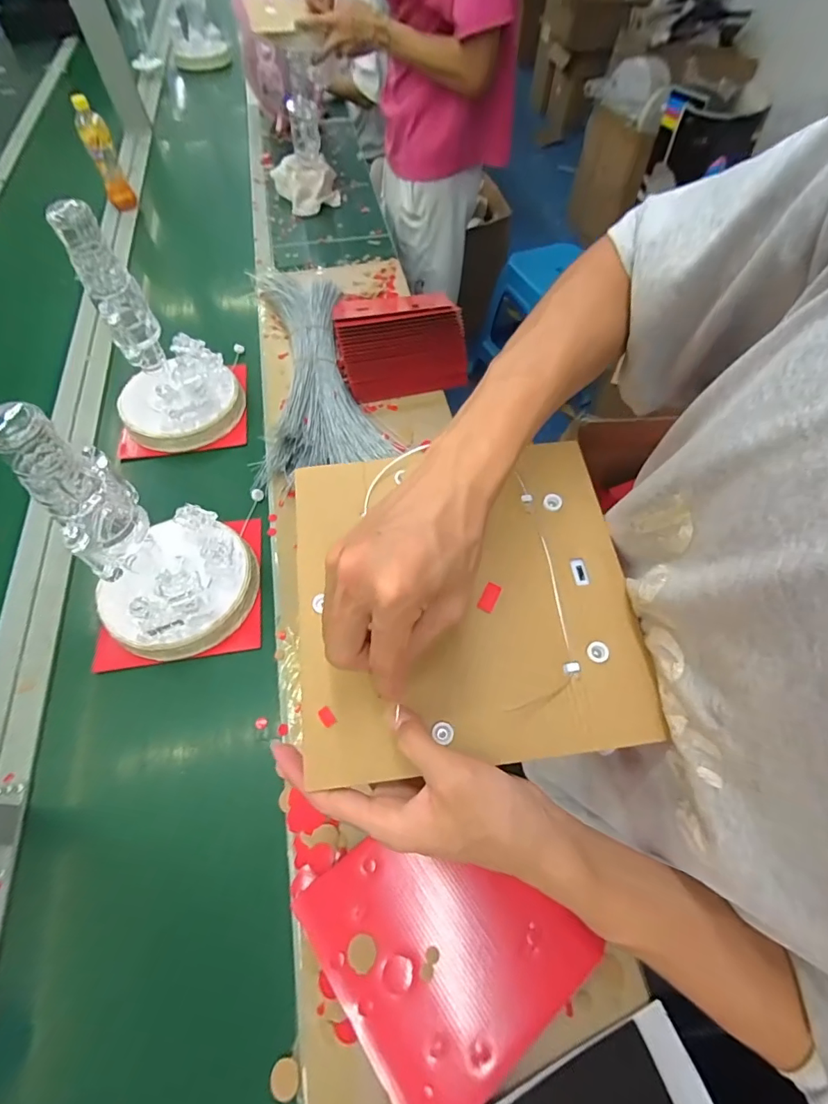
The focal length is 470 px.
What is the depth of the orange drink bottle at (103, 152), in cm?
119.6
